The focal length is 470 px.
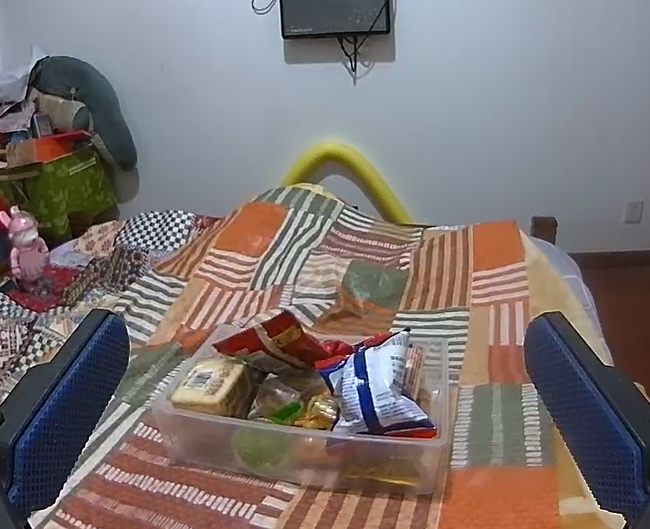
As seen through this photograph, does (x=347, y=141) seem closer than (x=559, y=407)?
No

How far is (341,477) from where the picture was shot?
0.385 m

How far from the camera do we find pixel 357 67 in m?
1.622

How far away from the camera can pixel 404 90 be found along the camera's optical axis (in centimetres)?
163.4

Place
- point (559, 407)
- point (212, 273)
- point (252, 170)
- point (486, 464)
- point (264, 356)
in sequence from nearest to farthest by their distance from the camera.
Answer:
point (559, 407), point (486, 464), point (264, 356), point (212, 273), point (252, 170)

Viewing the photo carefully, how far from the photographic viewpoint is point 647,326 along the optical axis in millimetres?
1406

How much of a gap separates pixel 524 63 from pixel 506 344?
4.193 feet

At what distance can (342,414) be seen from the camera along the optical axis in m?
0.378

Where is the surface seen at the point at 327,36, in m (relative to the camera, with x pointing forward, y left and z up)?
(1.530, -0.008, 0.795)

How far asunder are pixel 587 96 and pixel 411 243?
111.6 cm

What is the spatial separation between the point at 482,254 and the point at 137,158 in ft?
5.238

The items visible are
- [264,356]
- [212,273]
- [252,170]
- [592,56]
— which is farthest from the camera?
[252,170]

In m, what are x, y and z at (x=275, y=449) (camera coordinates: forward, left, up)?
(0.382, 0.041, -0.159)

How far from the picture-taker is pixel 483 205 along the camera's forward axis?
70.32 inches

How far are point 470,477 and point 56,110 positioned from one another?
1.964 metres

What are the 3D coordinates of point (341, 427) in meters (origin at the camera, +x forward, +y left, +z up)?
(0.375, -0.014, -0.134)

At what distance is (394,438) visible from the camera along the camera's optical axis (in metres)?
0.353

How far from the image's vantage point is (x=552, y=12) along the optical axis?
139.8 cm

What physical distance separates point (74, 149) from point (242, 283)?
4.132 feet

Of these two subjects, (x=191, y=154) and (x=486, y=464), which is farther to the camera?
(x=191, y=154)

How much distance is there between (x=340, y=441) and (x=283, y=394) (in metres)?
0.105

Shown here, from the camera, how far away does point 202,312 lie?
2.736ft

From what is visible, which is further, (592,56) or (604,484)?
(592,56)
